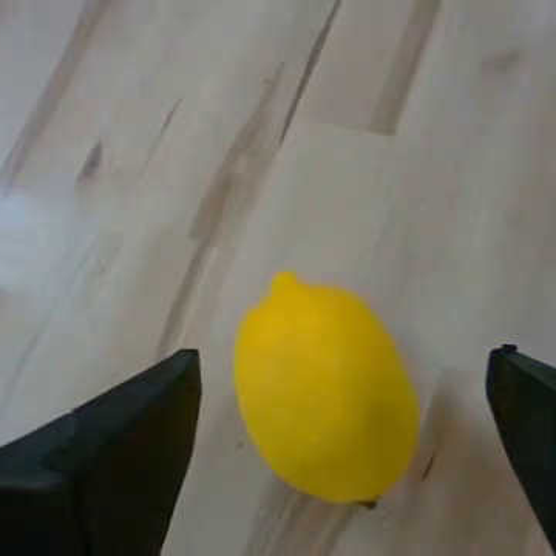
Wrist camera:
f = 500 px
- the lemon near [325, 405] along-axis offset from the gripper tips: 1.4 cm.
